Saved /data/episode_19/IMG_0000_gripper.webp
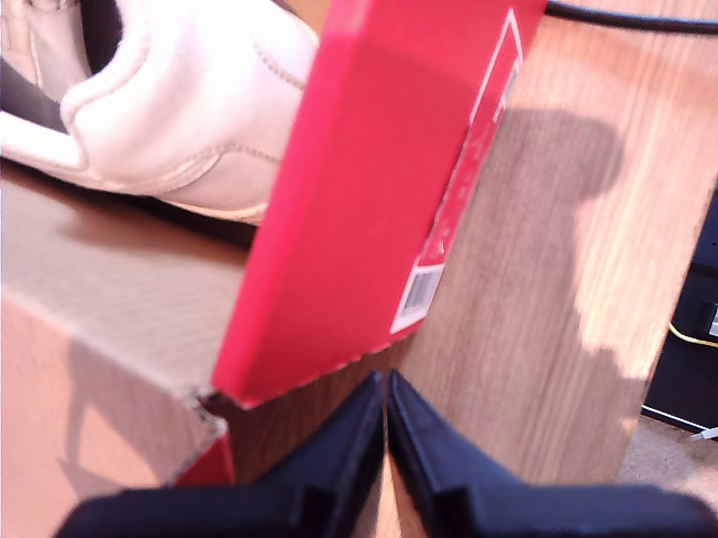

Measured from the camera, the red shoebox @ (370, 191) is 8.9 cm away.
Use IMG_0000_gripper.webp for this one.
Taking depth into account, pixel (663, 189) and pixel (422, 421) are 11.3 cm apart.
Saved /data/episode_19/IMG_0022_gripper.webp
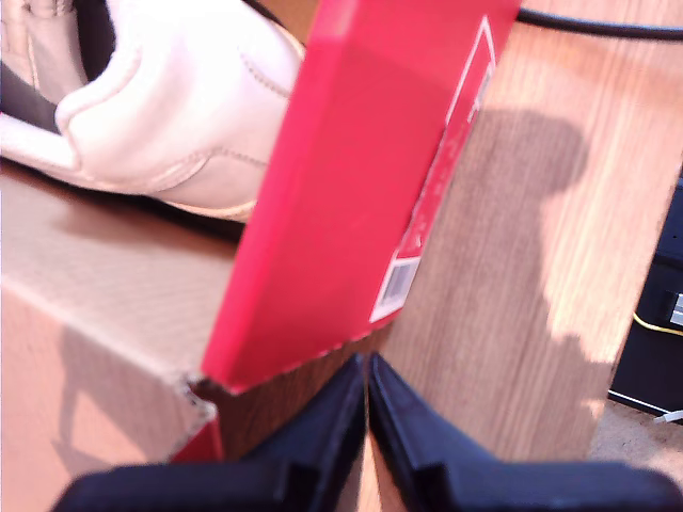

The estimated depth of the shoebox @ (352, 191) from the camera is 9.0 cm.
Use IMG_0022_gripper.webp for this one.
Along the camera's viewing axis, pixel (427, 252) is 18.0 cm out.
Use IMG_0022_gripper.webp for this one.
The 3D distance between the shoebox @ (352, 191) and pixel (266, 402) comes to 14.1 cm.
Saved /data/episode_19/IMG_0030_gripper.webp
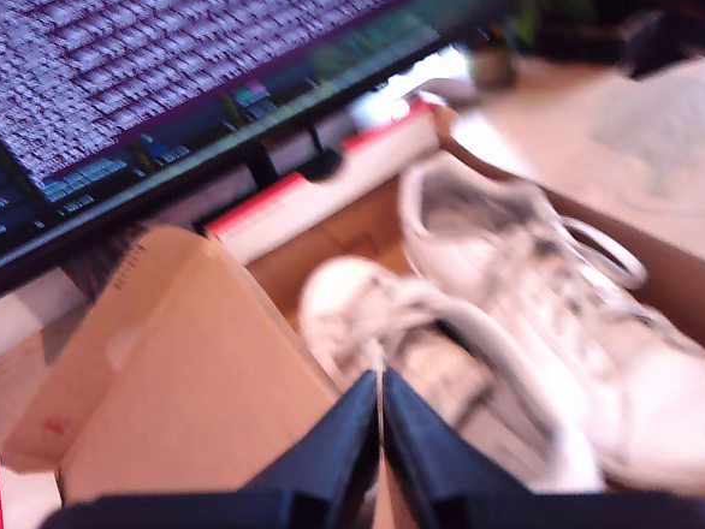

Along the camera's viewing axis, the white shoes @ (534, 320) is 31.0 cm out.
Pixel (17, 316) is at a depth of 54.0 cm.
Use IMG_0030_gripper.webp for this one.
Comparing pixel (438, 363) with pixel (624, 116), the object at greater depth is pixel (624, 116).
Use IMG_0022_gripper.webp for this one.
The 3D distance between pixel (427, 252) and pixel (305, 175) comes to 11.4 cm.
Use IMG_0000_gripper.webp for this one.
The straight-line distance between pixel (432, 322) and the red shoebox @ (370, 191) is 10.1 cm.
